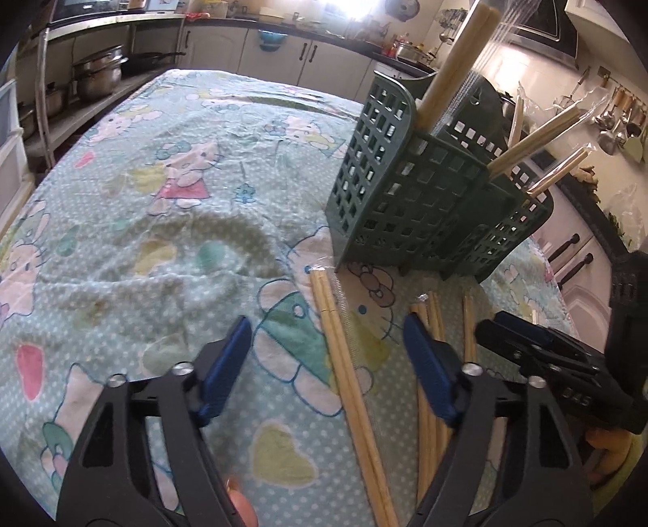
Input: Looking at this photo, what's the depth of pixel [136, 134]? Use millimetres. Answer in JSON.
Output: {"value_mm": 200}
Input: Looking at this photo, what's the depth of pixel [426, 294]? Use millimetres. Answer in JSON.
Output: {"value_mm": 186}
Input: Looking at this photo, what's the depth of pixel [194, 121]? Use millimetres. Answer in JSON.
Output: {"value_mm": 247}
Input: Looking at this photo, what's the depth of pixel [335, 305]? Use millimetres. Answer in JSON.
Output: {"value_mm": 153}
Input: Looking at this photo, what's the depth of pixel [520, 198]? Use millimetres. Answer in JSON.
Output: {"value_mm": 139}
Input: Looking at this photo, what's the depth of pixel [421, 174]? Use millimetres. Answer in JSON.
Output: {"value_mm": 122}
